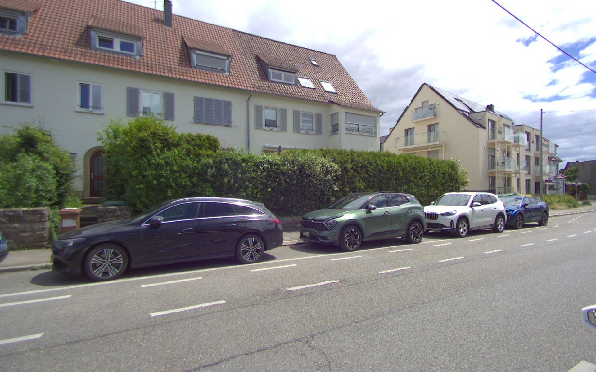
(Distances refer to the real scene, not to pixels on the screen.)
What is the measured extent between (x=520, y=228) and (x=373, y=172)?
6407mm

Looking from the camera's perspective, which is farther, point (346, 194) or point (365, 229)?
point (346, 194)

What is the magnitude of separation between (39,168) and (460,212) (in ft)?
45.3

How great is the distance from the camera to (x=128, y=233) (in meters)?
5.78

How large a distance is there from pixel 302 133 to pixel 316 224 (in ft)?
46.0

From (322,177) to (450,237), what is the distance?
201 inches

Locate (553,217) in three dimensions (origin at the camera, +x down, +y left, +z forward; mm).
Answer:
(1693, -15108, 18230)

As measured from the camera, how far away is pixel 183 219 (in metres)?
7.70

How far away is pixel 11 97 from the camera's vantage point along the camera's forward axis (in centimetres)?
1688

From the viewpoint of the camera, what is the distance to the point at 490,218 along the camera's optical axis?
40.6 feet

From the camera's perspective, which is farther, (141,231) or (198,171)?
(198,171)

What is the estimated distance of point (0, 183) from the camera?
8.47m

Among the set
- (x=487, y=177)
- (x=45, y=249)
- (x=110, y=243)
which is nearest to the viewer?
(x=110, y=243)

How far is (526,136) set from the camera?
38.0 meters

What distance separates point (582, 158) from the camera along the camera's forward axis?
68.6 meters

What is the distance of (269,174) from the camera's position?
36.9ft

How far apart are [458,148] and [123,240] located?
3152 centimetres

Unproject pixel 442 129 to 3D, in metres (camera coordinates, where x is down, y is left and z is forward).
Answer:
(-5.89, -14.74, 31.60)

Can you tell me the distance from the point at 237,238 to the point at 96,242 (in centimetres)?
264

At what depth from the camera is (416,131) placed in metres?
34.0

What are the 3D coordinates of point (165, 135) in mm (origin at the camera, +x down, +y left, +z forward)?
(-1592, 4256, 9655)

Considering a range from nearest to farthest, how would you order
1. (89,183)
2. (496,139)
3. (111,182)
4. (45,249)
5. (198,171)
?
(45,249) → (198,171) → (111,182) → (89,183) → (496,139)

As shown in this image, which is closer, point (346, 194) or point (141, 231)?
point (141, 231)
